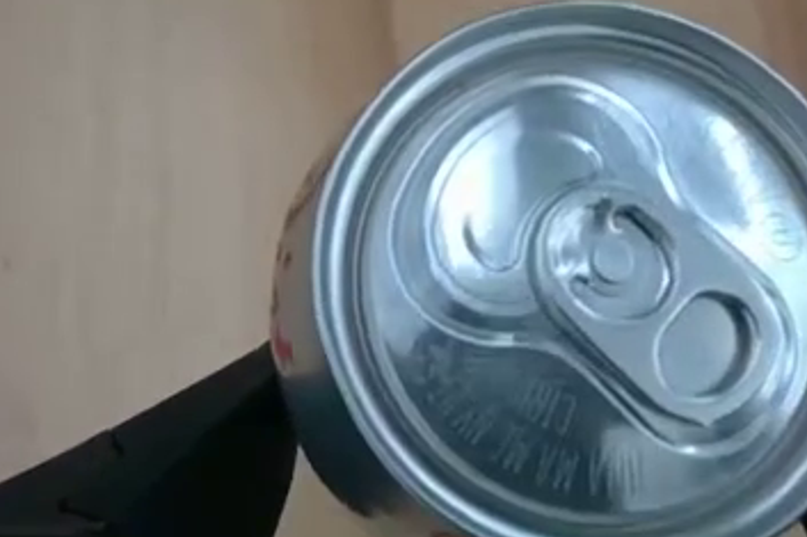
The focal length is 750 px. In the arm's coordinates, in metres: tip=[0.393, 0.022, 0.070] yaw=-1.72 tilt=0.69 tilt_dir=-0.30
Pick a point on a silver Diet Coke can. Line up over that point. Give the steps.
Silver Diet Coke can: at (588, 289)
Going straight down, the gripper lands at: (542, 364)
Gap right in the image ≈ -0.004 m
Gap up in the image ≈ 0.001 m
Image right, in the arm's axes = (cos(yaw), sin(yaw)) = (cos(-1.72), sin(-1.72)) = (-0.149, -0.989)
Image up, in the arm's axes = (-sin(yaw), cos(yaw)) = (0.989, -0.149)
Move = gap right * image right + gap up * image up = -0.004 * (-0.149, -0.989) + 0.001 * (0.989, -0.149) = (0.002, 0.004) m
New position = tip + move = (0.393, 0.022) + (0.002, 0.004) = (0.395, 0.026) m
Length of the move = sqrt(0.002^2 + 0.004^2) = 0.004 m
Lined up to begin with (within 0.02 m)? 0.004 < 0.02, so yes
